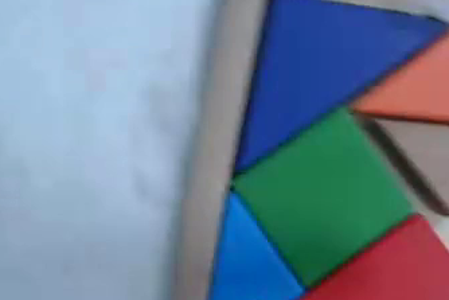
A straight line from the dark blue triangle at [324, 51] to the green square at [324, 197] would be 39 millimeters long.
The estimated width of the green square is 37 millimeters.
